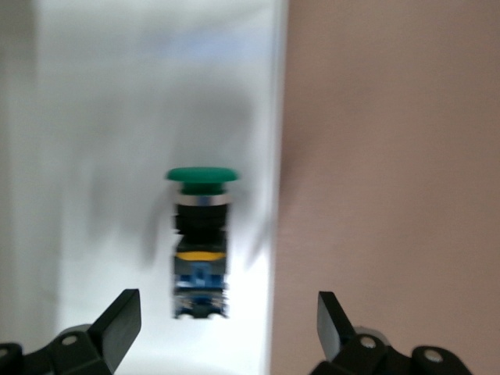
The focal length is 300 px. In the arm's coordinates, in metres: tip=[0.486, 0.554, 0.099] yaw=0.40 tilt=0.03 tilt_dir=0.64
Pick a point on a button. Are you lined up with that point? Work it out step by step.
Button: at (201, 234)
Spot straight below the gripper: (233, 275)
Offset right in the image ≈ -0.016 m
Offset up in the image ≈ 0.036 m
Image right, in the arm's axes = (cos(yaw), sin(yaw)) = (cos(0.40), sin(0.40)) = (0.921, 0.389)
Image up, in the arm's axes = (-sin(yaw), cos(yaw)) = (-0.389, 0.921)
Move = offset right · image right + offset up · image up = -0.016 · (0.921, 0.389) + 0.036 · (-0.389, 0.921) = (-0.029, 0.027) m
New position = tip + move = (0.486, 0.554) + (-0.029, 0.027) = (0.457, 0.581) m
Length of the move = √((-0.029)² + 0.027²) = 0.040 m
Lined up (within 0.02 m)? 0.040 ≥ 0.02, so no
